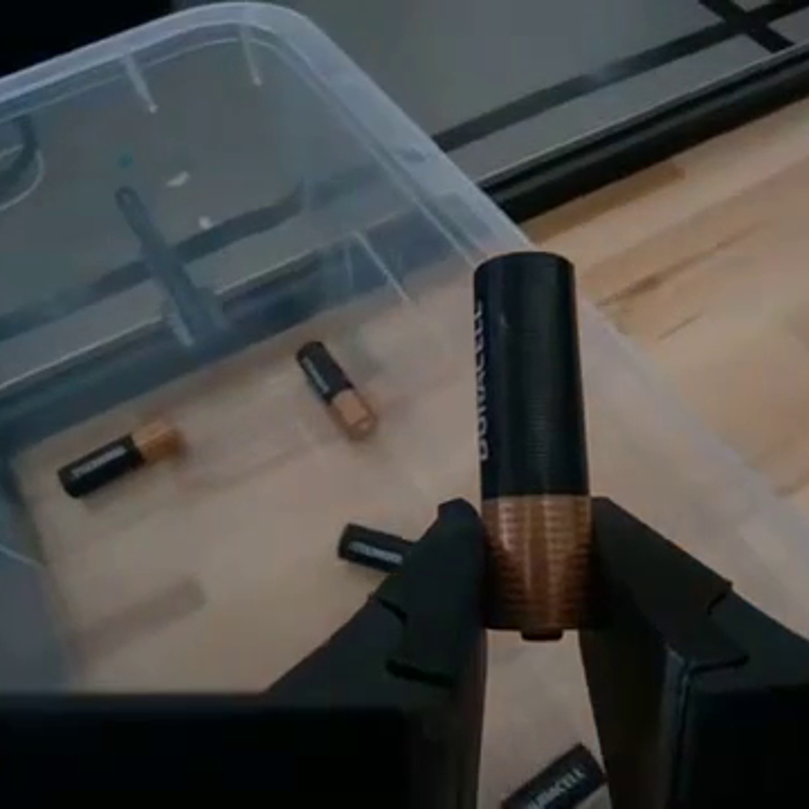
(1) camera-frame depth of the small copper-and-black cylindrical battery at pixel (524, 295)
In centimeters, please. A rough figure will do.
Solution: 10 centimeters
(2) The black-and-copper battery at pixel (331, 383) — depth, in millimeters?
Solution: 307 millimeters
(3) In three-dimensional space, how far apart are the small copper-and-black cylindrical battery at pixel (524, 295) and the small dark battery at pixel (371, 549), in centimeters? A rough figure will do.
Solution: 19 centimeters
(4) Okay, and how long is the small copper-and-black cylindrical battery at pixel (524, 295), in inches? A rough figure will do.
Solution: 2 inches
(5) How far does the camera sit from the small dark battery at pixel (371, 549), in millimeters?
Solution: 270 millimeters
